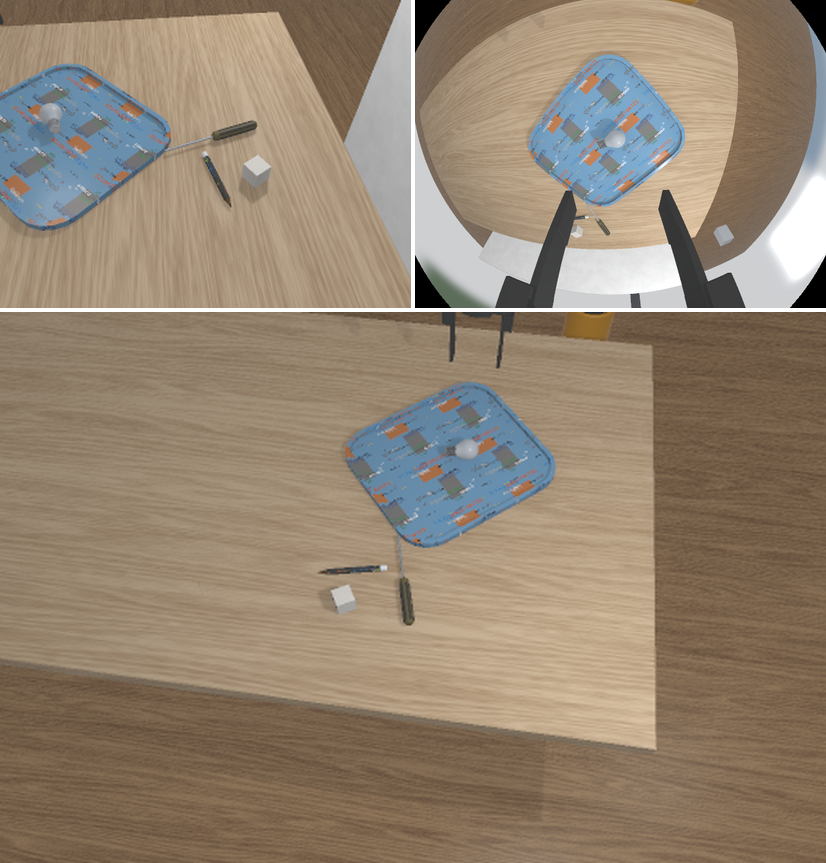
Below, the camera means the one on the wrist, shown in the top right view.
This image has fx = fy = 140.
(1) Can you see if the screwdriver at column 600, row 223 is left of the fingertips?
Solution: yes
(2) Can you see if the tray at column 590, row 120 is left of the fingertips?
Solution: yes
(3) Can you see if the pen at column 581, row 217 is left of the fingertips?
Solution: yes
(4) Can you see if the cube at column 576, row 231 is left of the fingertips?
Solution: yes
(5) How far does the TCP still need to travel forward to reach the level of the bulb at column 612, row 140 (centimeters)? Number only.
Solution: 16.7
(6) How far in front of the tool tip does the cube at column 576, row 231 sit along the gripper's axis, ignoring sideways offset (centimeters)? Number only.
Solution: 18.2
